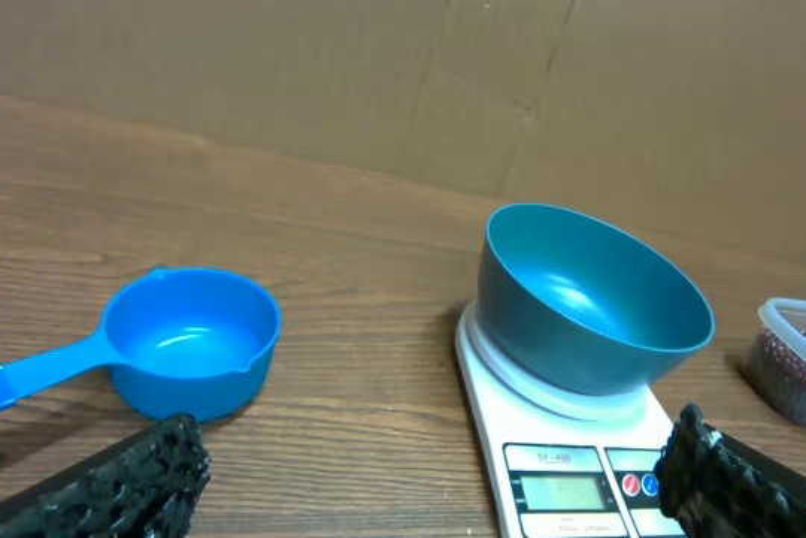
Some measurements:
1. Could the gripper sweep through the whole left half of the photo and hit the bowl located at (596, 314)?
no
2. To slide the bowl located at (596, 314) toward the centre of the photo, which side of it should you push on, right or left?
right
